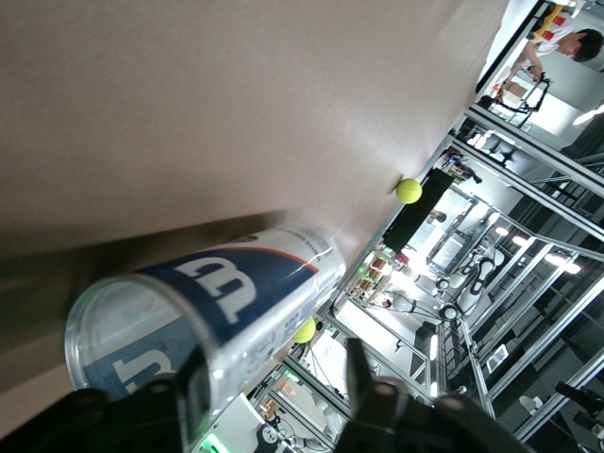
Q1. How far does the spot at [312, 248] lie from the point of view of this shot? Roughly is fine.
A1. 23cm

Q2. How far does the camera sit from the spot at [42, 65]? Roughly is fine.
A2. 9cm

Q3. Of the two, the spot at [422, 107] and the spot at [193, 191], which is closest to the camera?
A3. the spot at [193, 191]

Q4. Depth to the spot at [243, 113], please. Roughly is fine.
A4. 17cm

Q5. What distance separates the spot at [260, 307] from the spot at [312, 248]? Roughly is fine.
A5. 8cm

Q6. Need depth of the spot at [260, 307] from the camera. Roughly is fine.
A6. 16cm

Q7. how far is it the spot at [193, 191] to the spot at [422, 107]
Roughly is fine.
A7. 48cm

